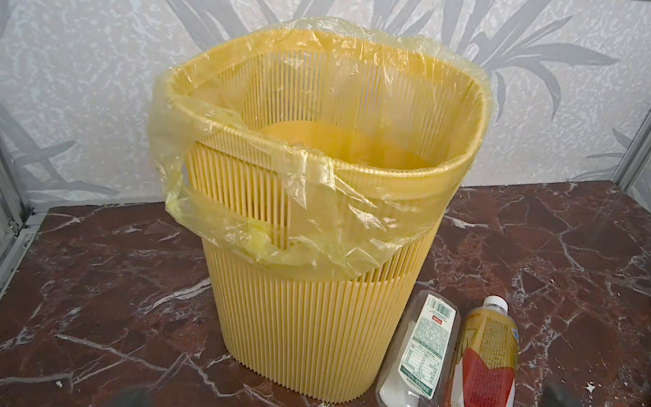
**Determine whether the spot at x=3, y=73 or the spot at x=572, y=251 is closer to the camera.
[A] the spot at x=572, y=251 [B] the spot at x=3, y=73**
[B] the spot at x=3, y=73

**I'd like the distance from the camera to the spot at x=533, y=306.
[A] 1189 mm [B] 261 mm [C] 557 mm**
[C] 557 mm

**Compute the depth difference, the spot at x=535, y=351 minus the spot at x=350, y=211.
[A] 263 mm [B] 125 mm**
[A] 263 mm

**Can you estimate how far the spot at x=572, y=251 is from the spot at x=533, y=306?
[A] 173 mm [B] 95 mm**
[A] 173 mm

